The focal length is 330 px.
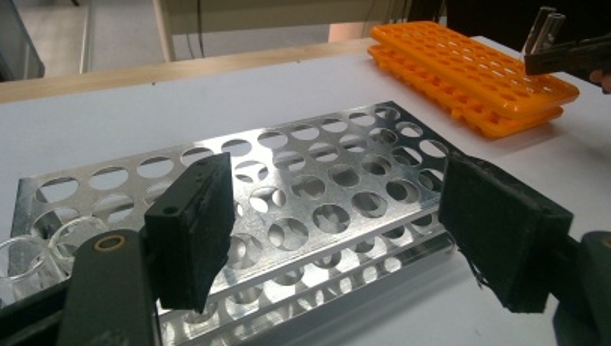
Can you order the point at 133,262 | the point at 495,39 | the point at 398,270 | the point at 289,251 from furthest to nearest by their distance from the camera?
1. the point at 495,39
2. the point at 398,270
3. the point at 289,251
4. the point at 133,262

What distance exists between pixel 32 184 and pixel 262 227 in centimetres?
12.0

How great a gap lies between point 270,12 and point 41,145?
1.374 meters

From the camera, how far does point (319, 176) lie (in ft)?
0.597

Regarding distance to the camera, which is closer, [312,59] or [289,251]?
[289,251]

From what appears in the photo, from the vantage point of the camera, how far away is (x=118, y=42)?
7.150 feet

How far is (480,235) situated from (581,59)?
336mm

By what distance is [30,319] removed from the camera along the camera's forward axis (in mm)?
57

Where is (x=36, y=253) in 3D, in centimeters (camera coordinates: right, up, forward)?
(-10.6, -3.2, 12.7)

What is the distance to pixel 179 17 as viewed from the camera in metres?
1.366

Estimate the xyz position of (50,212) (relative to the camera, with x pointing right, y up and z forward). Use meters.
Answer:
(-0.118, -0.018, 0.150)

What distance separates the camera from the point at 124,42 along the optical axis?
2186 millimetres

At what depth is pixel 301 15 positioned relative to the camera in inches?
60.41

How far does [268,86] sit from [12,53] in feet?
4.890

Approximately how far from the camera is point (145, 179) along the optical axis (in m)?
0.170

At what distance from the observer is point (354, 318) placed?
0.654 ft

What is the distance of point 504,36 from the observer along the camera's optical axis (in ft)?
3.797

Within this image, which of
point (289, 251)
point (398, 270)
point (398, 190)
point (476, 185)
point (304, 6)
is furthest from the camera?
point (304, 6)

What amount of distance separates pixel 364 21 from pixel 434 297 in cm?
169.9

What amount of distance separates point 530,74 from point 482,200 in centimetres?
35.6

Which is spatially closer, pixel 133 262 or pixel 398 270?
pixel 133 262

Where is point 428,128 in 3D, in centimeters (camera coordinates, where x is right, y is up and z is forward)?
(8.6, 3.1, 22.9)

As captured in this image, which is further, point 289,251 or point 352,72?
point 352,72
